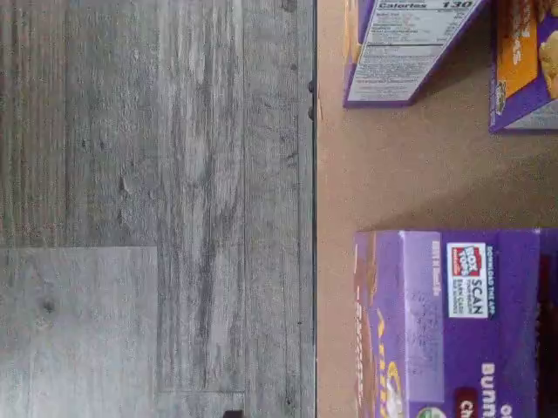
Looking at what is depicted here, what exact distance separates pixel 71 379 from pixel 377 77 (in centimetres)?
35.6

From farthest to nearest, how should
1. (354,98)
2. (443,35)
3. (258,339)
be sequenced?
(258,339)
(354,98)
(443,35)

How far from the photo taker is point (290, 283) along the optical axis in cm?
45.1

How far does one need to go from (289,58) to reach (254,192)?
12.0cm

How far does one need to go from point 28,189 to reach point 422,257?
395 mm

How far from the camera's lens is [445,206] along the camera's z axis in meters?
0.377

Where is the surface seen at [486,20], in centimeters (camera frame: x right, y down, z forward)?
(14.3, -14.1, 37.8)

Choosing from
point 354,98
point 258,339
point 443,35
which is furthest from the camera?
point 258,339

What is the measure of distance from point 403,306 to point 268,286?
27.5 cm

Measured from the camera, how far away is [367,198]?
1.249 feet

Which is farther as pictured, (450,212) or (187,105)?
(187,105)

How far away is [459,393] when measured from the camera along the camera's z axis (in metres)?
0.174

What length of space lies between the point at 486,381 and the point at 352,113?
248 mm

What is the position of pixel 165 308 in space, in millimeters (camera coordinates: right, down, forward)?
(-104, 78, 454)

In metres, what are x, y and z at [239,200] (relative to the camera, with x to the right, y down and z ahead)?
(-0.041, -0.015, 0.455)

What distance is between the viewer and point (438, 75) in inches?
14.97

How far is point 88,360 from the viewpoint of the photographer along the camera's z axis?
455 mm

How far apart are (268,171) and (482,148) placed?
17.4cm

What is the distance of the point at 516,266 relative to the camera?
176 millimetres

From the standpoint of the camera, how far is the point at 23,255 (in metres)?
0.461

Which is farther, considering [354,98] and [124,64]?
[124,64]

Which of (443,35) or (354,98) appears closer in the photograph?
(443,35)

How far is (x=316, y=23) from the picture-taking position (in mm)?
396
